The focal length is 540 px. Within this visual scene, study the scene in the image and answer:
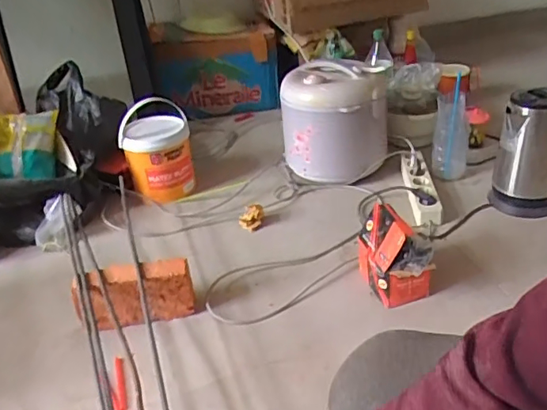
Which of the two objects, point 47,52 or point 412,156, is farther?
point 47,52

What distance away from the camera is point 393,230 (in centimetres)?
91.2

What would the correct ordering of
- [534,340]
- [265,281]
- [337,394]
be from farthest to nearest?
[265,281]
[337,394]
[534,340]

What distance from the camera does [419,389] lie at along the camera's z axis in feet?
1.18

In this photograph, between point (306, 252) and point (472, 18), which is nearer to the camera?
point (306, 252)

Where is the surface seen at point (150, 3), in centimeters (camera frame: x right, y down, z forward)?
(-35.0, -58.1, 160.0)

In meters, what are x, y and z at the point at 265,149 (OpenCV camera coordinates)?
(-0.019, -0.148, 1.465)

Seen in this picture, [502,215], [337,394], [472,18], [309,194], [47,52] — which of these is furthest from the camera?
[472,18]

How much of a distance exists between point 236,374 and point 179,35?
0.97m

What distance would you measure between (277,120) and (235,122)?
0.14 m

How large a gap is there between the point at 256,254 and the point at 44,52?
2.804 feet

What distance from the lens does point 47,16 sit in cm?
145.6

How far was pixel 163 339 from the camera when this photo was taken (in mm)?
926

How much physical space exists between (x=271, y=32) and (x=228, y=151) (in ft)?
1.12

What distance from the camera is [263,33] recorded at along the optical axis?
1.42 m

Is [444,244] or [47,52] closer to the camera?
[444,244]

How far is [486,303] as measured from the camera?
37.94 inches

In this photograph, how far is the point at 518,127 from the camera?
3.557ft

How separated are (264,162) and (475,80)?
0.82 meters

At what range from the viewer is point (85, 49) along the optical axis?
1.48m

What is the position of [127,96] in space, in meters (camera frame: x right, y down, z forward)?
(-0.389, -0.293, 1.500)

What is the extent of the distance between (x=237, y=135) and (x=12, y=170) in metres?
0.60

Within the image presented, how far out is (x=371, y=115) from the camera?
1199 millimetres
